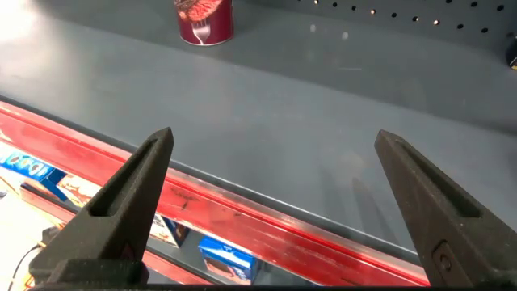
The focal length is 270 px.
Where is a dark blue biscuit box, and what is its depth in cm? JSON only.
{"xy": [230, 263], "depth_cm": 44.2}
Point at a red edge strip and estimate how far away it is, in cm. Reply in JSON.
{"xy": [315, 254], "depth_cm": 16.7}
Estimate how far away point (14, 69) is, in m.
0.257
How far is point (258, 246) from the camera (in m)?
0.187
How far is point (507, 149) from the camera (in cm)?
20.2
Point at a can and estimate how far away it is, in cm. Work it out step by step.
Pixel: (205, 15)
Opposite edges: (178, 23), (233, 23)
Span in pixels = 233 - 178 = 55 px
Physical span: about 5.8 cm
Depth = focal length * physical span / span in pixels = 270 * 5.8 / 55 = 28.5 cm
